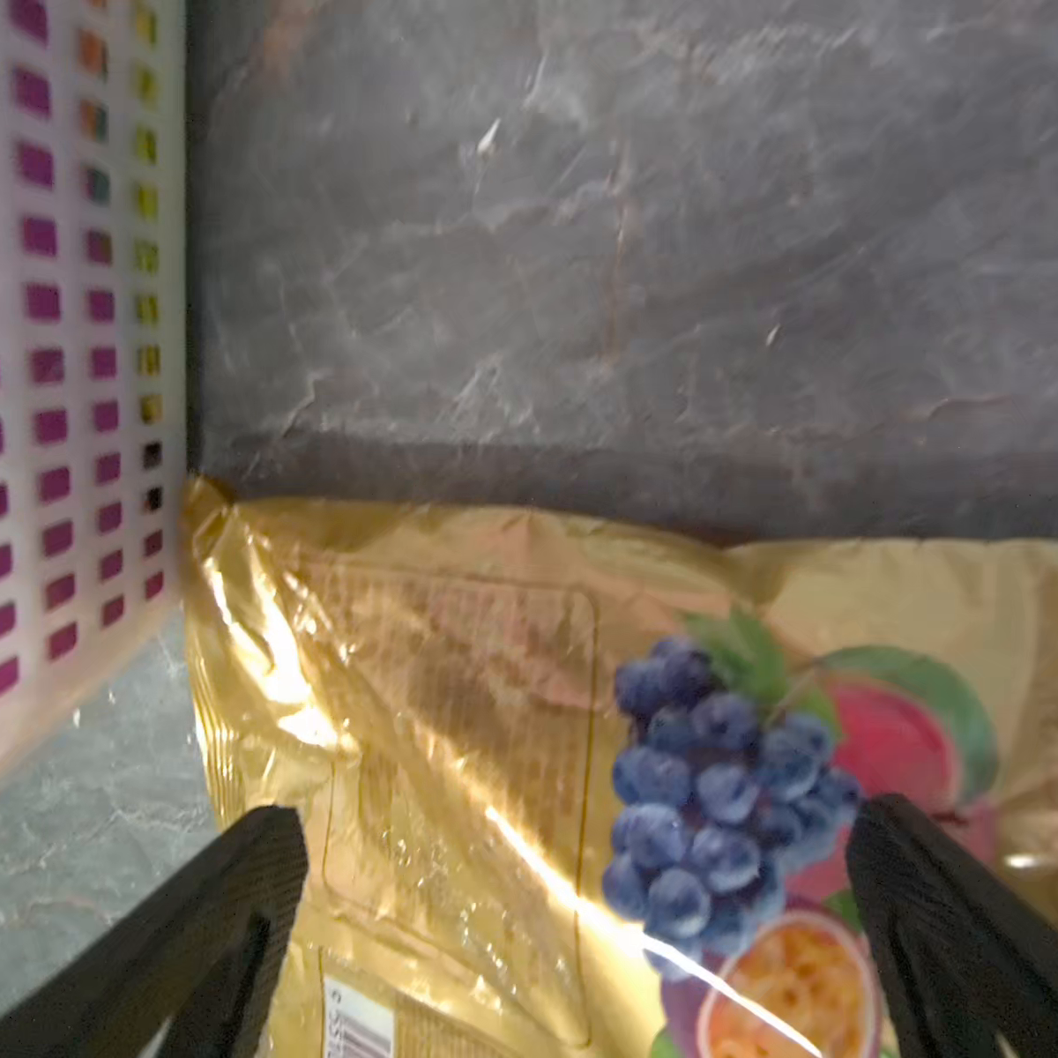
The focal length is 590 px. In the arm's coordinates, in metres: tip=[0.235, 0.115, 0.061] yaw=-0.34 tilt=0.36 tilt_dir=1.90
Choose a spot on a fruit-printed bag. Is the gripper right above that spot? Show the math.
Fruit-printed bag: pixel (573, 725)
Spot straight below the gripper: (601, 778)
Gap right in the picture ≈ -0.007 m
Gap up in the picture ≈ 0.008 m
Picture right, in the arm's axes = (cos(yaw), sin(yaw)) = (cos(-0.34), sin(-0.34)) = (0.943, -0.333)
Picture up, in the arm's axes = (-sin(yaw), cos(yaw)) = (0.333, 0.943)
Move = gap right × picture right + gap up × picture up = -0.007 × (0.943, -0.333) + 0.008 × (0.333, 0.943) = (-0.004, 0.010) m
Goal = tip + move = (0.235, 0.115) + (-0.004, 0.010) = (0.231, 0.125) m
Length of the move = √((-0.004)² + 0.010²) = 0.011 m
Lined up (within 0.02 m)? 0.011 < 0.02, so yes
